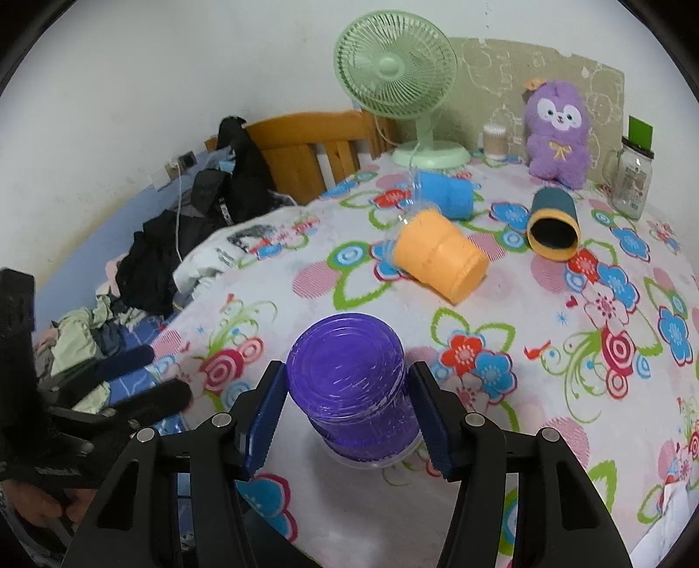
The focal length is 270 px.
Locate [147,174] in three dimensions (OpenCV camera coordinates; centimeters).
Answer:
(-92.3, -57.1, 88.1)

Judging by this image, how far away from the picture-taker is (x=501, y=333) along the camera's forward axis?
203 mm

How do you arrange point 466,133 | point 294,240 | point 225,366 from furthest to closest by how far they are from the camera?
point 466,133 > point 294,240 > point 225,366

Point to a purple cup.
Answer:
(349, 388)

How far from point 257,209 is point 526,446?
100.3 centimetres

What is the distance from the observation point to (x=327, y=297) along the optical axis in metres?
0.28

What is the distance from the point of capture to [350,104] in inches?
23.71

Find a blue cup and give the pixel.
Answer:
(445, 194)

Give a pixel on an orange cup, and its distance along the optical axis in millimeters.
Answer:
(441, 261), 211 millimeters

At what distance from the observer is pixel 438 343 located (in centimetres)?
21.3

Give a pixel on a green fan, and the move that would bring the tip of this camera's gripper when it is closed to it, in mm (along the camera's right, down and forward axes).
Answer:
(402,88), offset (89, -383, 207)

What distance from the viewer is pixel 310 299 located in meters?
0.28

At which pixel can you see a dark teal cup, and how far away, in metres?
(552, 227), 0.253 metres

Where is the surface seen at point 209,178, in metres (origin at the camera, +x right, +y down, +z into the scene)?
(-0.503, -0.436, 0.816)

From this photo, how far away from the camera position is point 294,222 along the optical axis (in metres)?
0.41

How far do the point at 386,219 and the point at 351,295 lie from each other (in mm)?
146

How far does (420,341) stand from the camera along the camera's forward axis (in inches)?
8.61

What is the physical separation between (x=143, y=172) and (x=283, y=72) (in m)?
0.79

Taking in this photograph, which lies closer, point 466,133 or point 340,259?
point 340,259

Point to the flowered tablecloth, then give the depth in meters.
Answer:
[545, 393], 0.156 meters

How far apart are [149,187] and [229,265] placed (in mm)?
899

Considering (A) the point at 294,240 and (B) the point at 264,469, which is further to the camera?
(A) the point at 294,240

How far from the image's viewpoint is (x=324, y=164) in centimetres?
81.1
